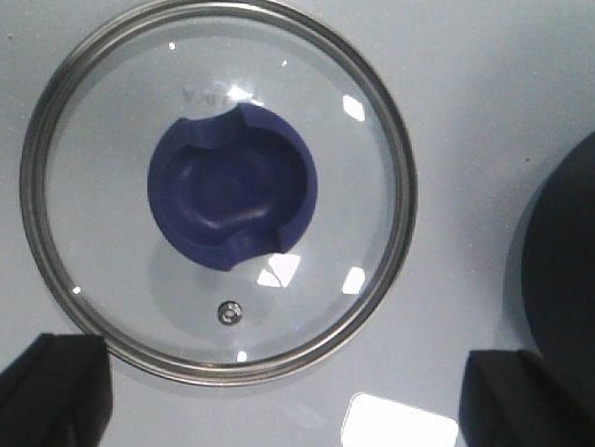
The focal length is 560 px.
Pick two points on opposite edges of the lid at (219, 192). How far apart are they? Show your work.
Real size ≈ 17.5 cm
Edge pixels: (21, 192), (414, 192)
Size in pixels = 414 - 21 = 393 px
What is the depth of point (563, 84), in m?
0.275
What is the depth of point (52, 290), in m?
0.244
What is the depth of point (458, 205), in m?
0.271
